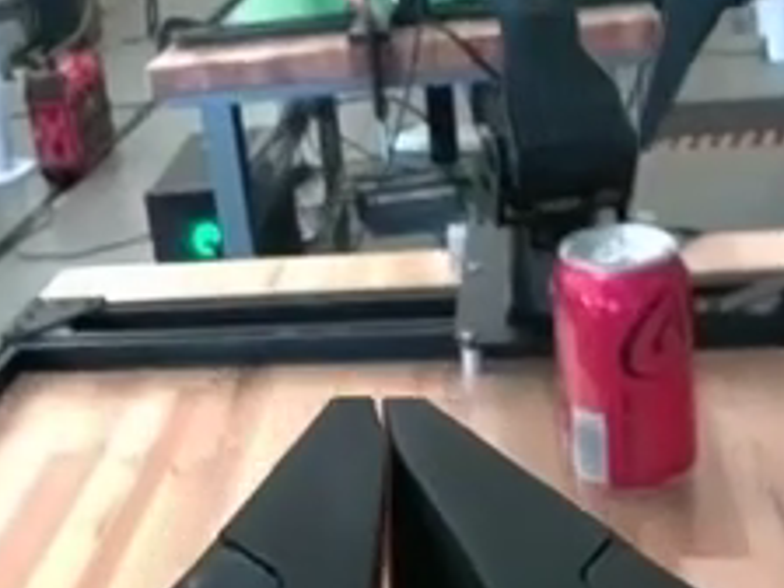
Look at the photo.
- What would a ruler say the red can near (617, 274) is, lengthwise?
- 13.0 centimeters.
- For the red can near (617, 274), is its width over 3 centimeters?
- Yes.
